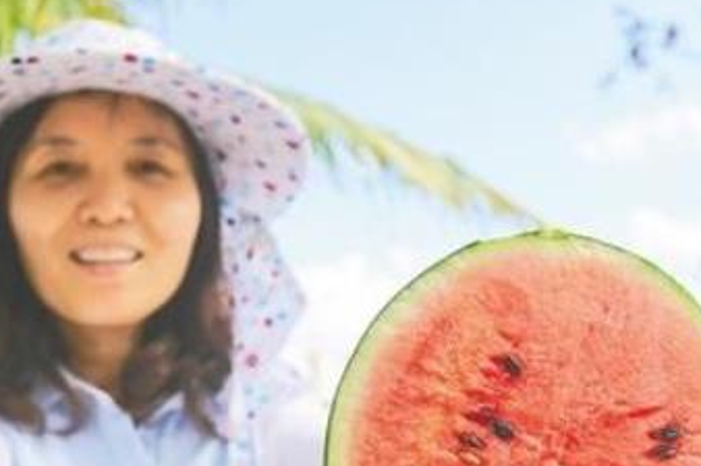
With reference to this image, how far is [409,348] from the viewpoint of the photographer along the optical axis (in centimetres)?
74

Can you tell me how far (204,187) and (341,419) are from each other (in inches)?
21.0

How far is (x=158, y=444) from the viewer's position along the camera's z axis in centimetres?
112

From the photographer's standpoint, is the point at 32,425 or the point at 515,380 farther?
the point at 32,425

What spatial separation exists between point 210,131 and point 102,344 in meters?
0.23

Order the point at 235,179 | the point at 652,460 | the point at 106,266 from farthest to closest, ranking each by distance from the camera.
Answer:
the point at 235,179 → the point at 106,266 → the point at 652,460

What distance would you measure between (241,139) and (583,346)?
55 cm

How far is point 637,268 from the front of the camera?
0.75 m

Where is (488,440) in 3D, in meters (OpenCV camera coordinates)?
(0.08, 0.12, 0.74)

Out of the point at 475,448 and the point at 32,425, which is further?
the point at 32,425

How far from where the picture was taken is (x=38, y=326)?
3.71 ft

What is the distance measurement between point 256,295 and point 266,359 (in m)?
0.08

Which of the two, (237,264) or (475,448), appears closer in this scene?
(475,448)

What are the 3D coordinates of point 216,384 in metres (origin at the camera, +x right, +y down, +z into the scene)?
(-0.12, 0.13, 1.14)

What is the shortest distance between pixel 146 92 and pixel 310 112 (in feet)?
11.7

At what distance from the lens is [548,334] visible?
2.45 ft

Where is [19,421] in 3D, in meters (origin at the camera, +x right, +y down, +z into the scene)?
(-0.27, 0.16, 1.05)

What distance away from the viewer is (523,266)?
0.75m

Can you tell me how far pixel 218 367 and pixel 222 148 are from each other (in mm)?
218

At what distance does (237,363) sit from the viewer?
3.85 ft

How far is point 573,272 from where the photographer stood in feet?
2.46

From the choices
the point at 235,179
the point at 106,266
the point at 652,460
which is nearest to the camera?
the point at 652,460

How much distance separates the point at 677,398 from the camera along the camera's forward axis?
0.73 m
